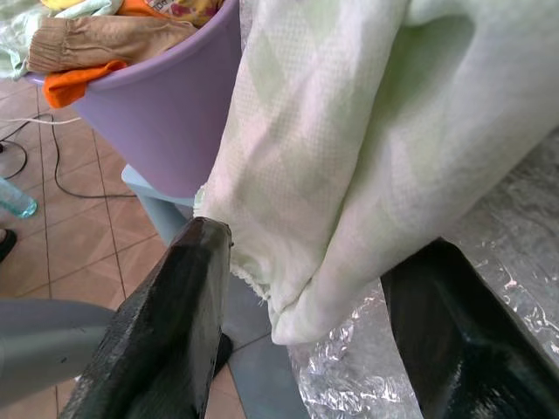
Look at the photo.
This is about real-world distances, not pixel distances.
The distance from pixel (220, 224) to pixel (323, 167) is 1.1 inches.
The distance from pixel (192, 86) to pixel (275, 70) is 15.8 inches.
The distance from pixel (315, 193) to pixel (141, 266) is 37.6 inches.
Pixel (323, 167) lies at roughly 2.8 inches from the camera.
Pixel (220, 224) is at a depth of 3.3 inches.
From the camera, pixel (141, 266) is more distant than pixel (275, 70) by 34.1 inches.
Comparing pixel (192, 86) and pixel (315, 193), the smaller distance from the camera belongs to pixel (315, 193).
